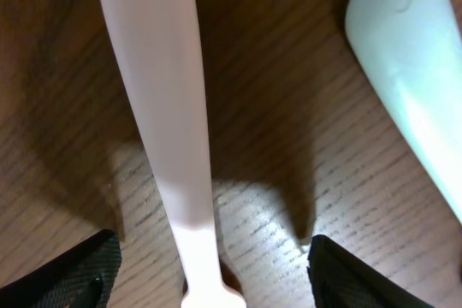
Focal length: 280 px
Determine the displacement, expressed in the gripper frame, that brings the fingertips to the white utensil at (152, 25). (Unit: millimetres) To bring the fingertips to the white utensil at (152, 25), the gripper must move 14 millimeters left, 71 millimeters up and 0 millimeters forward.
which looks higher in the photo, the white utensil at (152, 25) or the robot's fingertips In the photo, the white utensil at (152, 25) appears higher than the robot's fingertips.
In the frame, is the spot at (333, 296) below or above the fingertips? The spot at (333, 296) appears below the fingertips in the frame.
